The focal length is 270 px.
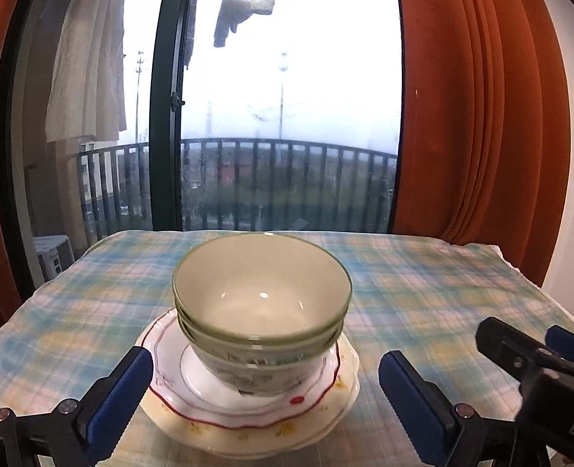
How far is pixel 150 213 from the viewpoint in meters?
0.779

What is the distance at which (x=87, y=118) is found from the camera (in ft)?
3.069

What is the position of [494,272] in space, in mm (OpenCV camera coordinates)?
(565, 81, 576)

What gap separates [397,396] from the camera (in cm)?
8.2

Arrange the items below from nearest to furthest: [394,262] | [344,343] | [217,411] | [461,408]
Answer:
[461,408], [217,411], [344,343], [394,262]

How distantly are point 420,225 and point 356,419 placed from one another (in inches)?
25.90

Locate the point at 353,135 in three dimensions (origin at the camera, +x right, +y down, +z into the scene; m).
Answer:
(0.206, -0.306, 0.788)

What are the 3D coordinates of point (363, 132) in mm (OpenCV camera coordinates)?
(239, -317, 785)

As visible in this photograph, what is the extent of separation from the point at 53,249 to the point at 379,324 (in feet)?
5.431

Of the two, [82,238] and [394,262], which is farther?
[82,238]

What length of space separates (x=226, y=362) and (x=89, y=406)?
0.093 m

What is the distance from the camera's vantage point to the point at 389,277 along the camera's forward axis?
491mm

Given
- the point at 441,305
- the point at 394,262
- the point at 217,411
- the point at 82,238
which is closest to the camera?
the point at 217,411

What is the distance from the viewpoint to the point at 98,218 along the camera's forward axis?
113.9 centimetres

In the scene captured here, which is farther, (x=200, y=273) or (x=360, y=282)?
(x=360, y=282)

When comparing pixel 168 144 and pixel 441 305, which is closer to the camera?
pixel 441 305

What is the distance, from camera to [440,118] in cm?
62.1

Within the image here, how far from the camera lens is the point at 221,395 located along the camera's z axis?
0.187 meters

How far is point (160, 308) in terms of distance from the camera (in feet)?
1.097

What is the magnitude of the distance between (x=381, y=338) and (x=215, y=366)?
24.2cm

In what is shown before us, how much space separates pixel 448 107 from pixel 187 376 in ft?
2.710

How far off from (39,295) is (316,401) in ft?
1.501

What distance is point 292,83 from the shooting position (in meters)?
0.724
